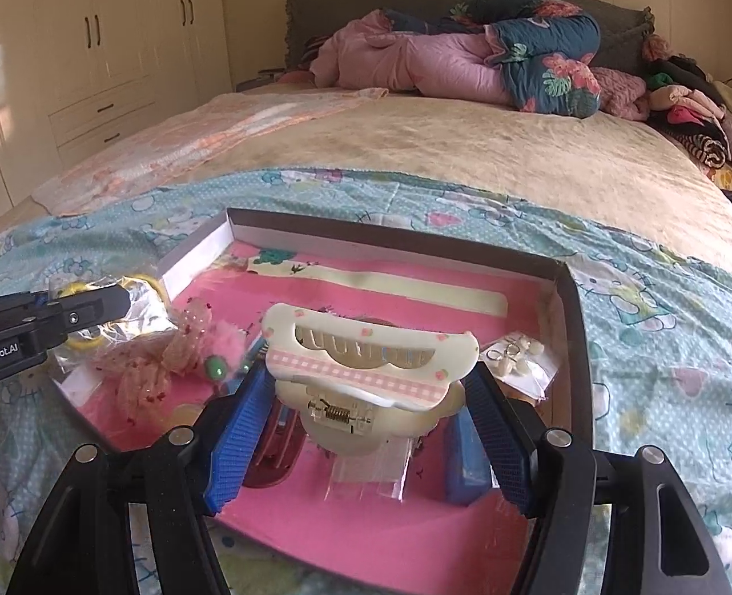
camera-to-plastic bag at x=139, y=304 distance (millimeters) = 168
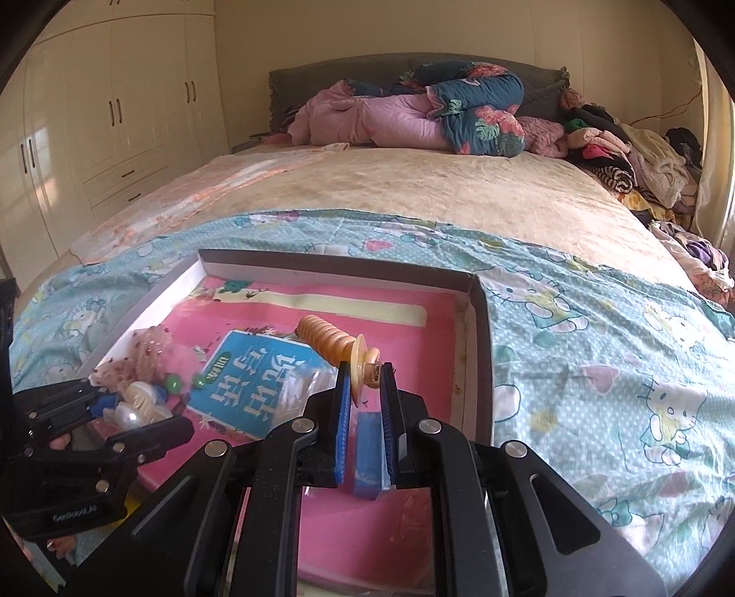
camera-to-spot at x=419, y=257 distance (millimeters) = 314
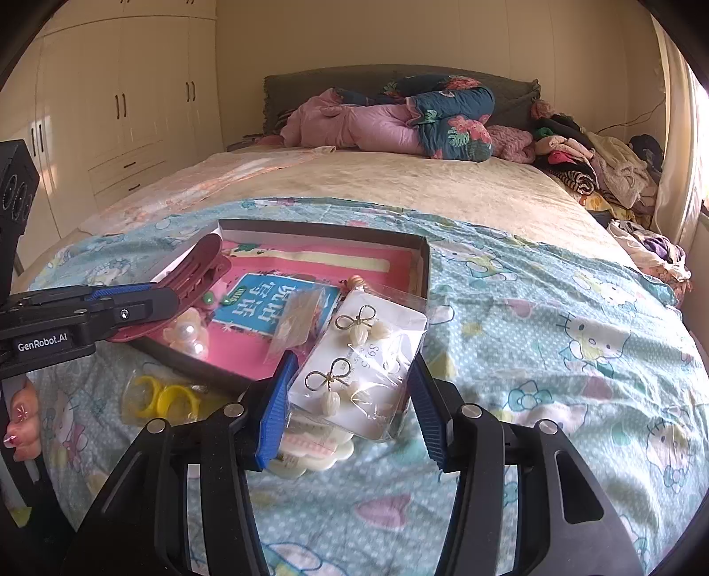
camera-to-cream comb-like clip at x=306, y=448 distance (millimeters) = 129
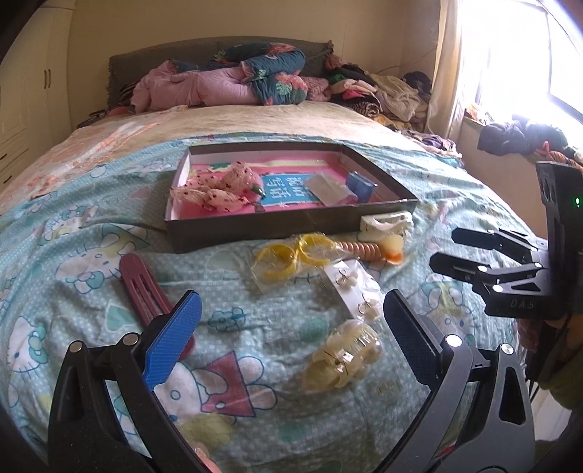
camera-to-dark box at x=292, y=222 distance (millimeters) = 216
